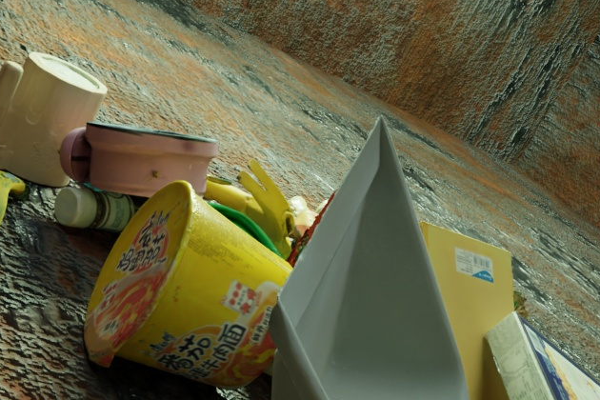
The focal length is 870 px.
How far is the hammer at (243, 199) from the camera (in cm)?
96.5
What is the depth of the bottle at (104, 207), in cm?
85.3
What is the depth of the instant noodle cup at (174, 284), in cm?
64.6
